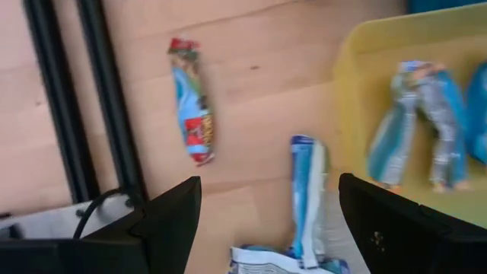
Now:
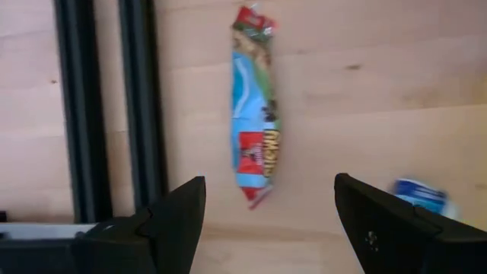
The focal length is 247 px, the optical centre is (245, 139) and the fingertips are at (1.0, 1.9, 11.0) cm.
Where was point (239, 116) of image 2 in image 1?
[182, 109]
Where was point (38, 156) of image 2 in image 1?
[33, 162]
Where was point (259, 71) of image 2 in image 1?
[190, 78]
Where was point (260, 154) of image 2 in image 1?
[200, 132]
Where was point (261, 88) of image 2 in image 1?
[194, 89]
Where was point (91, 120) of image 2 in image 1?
[76, 128]
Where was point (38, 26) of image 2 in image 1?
[20, 61]
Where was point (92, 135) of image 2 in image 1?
[78, 138]
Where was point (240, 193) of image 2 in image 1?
[191, 159]
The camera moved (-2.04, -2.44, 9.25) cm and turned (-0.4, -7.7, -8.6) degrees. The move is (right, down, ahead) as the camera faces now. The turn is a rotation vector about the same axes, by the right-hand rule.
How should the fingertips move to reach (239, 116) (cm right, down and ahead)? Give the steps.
In image 1: (182, 109)
Lens distortion: small
Corrected for the turn = (182, 109) rotated by (0.4, 7.7, 8.6) degrees = (221, 102)
Shift in x = 221 - 239 = -18 px
Pixels from centre = 221 - 245 = -24 px
Depth = (focal length * move right - pixels from centre * move ahead) / shift = (247 * (-2.04) - (-24) * 9.25) / (-18) = (-503.88 - (-222)) / (-18) = -281.88 / (-18) = 15.7 cm
Right of the camera = (x - centre x) * depth / focal length = (239 - 245) * 15.7 / 247 = -0.4 cm
Down from the camera = (y - centre y) * depth / focal length = (116 - 139) * 15.7 / 247 = -1.5 cm
From the fingertips = (right, down, depth) - fingertips = (-0.4, -1.5, 15.7) - (1.0, 1.9, 11.0) = (-1.4, -3.4, 4.7) cm
Would closing now pinch that exact spot? no
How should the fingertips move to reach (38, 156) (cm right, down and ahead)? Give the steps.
In image 1: (33, 162)
Lens distortion: small
Corrected for the turn = (33, 162) rotated by (0.4, 7.7, 8.6) degrees = (84, 132)
Shift in x = 84 - 38 = 46 px
Pixels from centre = 84 - 245 = -161 px
Depth = (focal length * move right - pixels from centre * move ahead) / shift = (247 * (-2.04) - (-161) * 9.25) / 46 = (-503.88 - (-1489.25)) / 46 = 985.37 / 46 = 21.4 cm
Right of the camera ~ -18.2 cm
Down from the camera ~ 1.5 cm
From the fingertips = (right, down, depth) - fingertips = (-18.2, 1.5, 21.4) - (1.0, 1.9, 11.0) = (-19.2, -0.4, 10.4) cm
Would closing now pinch that exact spot? no
